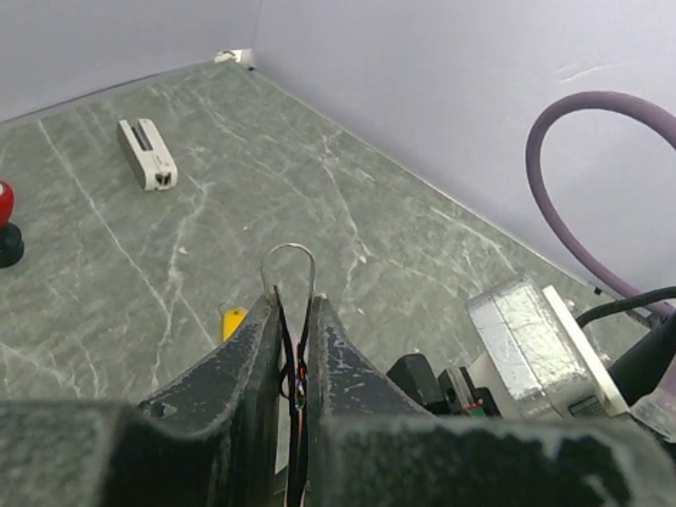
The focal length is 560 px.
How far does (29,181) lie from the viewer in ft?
1.84

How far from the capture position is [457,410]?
213 mm

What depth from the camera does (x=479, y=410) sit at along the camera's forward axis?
20.8 centimetres

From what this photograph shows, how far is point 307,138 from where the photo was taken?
2.488ft

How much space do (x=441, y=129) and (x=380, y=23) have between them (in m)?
0.17

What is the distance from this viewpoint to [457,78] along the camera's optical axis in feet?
2.40

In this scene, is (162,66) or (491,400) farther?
(162,66)

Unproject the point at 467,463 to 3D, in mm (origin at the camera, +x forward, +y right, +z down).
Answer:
(32, 7, 12)

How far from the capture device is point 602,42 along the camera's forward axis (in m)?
0.62

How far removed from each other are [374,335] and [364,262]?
0.324 feet

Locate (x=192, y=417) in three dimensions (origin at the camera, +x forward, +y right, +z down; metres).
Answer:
(0.071, -0.018, 0.021)

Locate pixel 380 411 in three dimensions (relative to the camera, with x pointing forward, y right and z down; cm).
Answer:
(7.7, 0.6, 2.2)

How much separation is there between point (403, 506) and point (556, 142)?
0.74 m

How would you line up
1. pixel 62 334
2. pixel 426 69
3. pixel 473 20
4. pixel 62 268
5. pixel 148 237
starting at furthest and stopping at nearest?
pixel 426 69 → pixel 473 20 → pixel 148 237 → pixel 62 268 → pixel 62 334

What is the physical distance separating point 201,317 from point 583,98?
0.38 m

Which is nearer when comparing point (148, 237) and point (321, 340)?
point (321, 340)

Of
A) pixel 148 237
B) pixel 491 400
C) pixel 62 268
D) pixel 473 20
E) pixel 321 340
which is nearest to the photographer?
pixel 321 340

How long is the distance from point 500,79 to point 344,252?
0.30 m

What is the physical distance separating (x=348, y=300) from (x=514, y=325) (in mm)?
402

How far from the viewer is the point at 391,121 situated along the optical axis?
0.82 meters

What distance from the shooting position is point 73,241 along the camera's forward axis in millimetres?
524

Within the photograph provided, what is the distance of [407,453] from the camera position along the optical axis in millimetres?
32

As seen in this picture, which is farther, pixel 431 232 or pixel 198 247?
pixel 431 232
